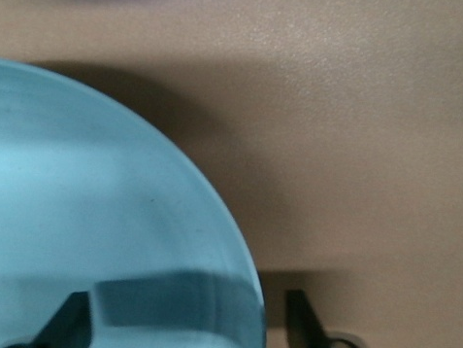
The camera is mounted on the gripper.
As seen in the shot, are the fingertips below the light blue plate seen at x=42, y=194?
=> Yes.
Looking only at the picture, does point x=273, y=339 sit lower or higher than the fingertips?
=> Point x=273, y=339 is lower in the picture.
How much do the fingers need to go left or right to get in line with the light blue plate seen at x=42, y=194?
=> From here, 5.6 cm to the left.
